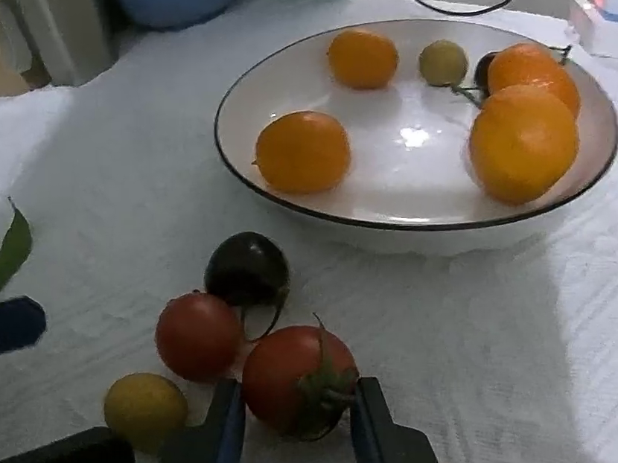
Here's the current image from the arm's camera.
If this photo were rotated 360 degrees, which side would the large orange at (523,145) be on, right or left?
Right.

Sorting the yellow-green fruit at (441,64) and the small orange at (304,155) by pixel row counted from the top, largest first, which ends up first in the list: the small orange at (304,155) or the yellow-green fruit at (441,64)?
The small orange.

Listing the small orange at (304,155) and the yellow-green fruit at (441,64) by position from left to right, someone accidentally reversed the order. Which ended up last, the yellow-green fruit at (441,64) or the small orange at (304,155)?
The small orange.

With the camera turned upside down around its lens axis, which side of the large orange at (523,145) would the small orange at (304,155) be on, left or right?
Right.

